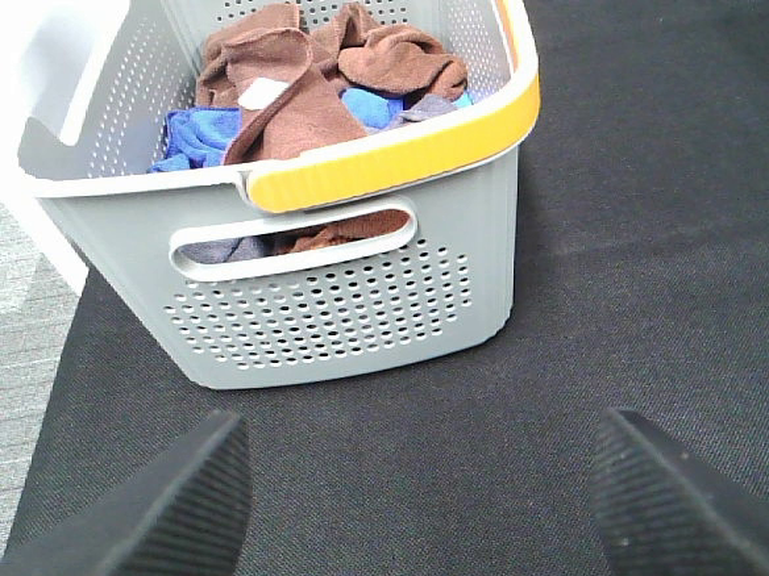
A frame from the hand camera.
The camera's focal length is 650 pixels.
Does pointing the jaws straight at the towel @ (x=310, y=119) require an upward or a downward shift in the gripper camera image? Up.
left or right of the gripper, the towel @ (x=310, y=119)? Left.
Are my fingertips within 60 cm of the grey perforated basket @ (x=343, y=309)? Yep.
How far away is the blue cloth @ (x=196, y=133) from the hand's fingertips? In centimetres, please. Approximately 43.3 cm.
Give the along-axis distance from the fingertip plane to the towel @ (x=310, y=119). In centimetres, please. Approximately 35.8 cm.
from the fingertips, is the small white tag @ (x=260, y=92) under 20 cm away Nope.
